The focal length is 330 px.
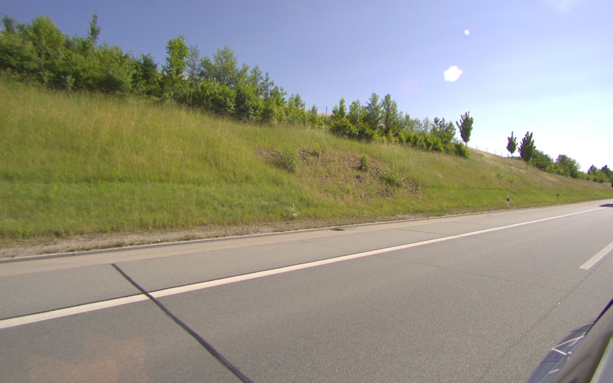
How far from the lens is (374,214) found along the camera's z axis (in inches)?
663

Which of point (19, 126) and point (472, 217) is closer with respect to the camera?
point (19, 126)

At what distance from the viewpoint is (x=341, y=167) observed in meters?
23.0

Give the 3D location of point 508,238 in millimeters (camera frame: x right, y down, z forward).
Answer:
(6490, 1453, 10612)

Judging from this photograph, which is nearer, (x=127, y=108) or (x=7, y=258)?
(x=7, y=258)

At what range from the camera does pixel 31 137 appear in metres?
11.6

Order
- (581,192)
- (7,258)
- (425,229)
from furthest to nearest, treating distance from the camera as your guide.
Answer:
(581,192) > (425,229) > (7,258)

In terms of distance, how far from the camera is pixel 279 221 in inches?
498

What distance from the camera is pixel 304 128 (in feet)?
90.9

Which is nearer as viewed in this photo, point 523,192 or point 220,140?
point 220,140

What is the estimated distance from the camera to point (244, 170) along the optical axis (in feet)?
51.0

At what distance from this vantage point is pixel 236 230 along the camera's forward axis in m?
10.8

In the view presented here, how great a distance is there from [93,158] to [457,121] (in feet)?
193

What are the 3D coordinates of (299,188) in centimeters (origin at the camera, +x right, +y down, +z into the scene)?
(-37, -16, 1632)

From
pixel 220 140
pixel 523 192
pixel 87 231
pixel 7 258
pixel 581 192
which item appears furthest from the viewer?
pixel 581 192

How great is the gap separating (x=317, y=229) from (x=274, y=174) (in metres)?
5.20

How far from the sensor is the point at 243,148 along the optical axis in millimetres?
17967

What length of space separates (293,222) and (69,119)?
9966mm

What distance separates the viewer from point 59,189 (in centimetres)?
980

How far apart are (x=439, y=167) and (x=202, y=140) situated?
80.4 feet

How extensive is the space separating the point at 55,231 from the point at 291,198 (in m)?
8.94

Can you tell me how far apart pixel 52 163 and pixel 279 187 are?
28.8 feet

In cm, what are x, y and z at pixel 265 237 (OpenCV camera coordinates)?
(-129, 140, 1027)
